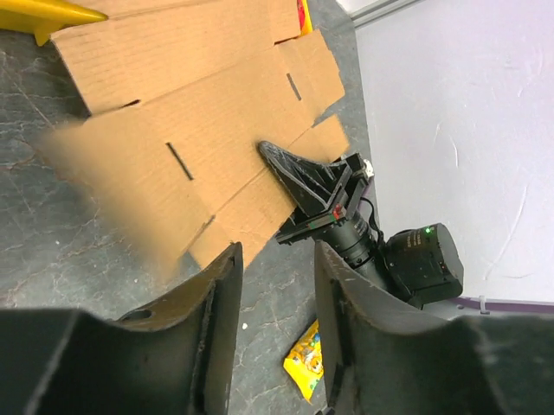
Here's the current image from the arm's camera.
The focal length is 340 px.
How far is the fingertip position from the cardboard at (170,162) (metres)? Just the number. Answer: 0.112
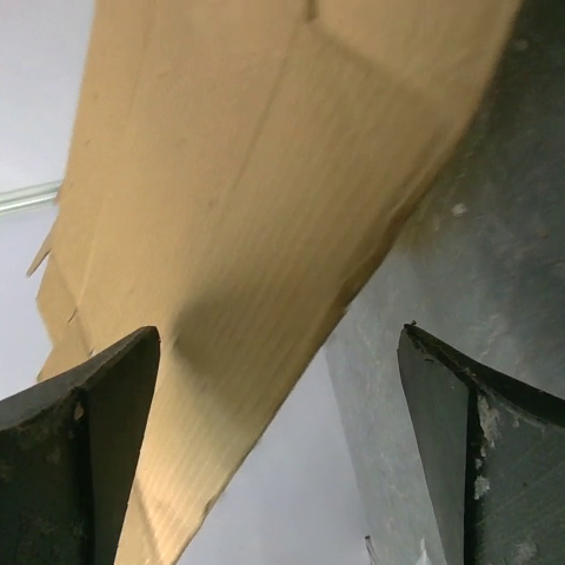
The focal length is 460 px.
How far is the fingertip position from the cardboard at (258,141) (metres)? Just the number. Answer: 0.063
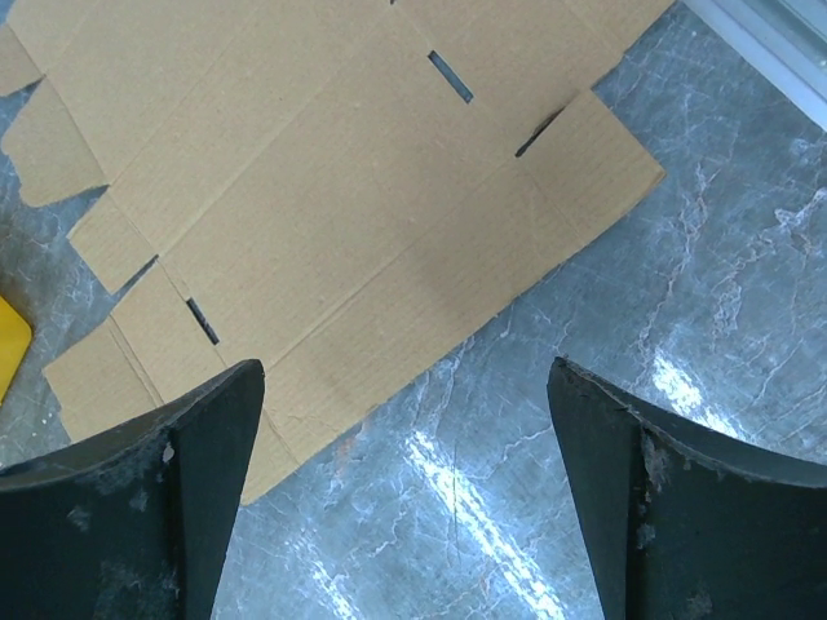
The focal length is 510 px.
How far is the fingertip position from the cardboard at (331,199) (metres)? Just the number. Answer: 0.123
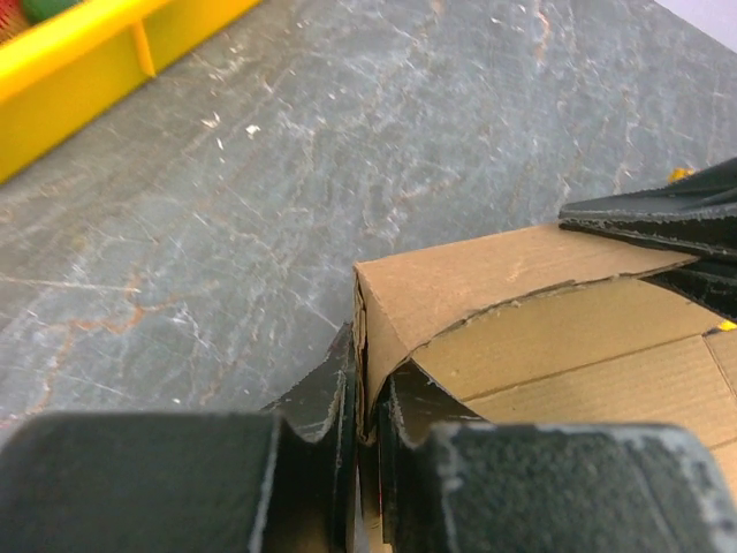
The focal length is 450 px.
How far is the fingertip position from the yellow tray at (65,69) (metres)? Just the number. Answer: 0.196
